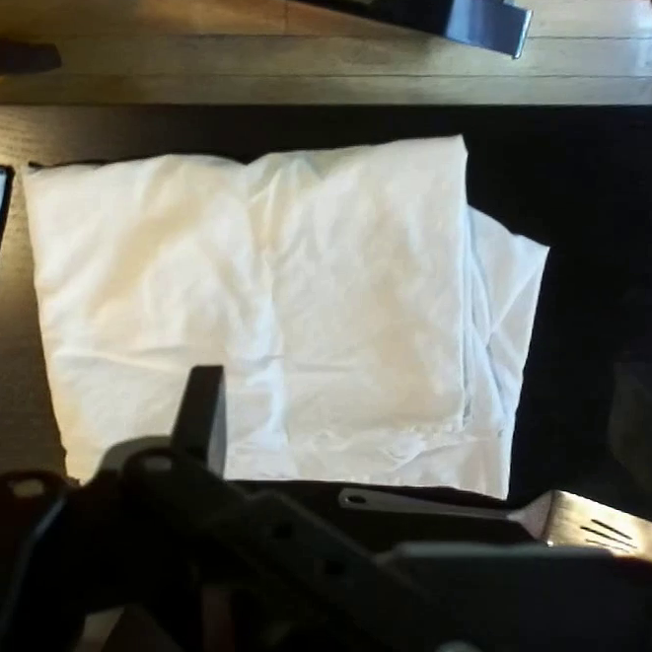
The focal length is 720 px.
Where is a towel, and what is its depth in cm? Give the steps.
Position in the image: (262, 308)
Edge pixels: (42, 345), (535, 313)
Size in the image = sqrt((535 - 42)**2 + (345 - 313)**2) = 494 px
Physical size ~ 38.7 cm
Depth = focal length * physical size / size in the image = 720 * 38.7 / 494 = 56.4 cm
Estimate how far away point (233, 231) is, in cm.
53.1
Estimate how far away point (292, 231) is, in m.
0.532
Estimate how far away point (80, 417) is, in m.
0.566
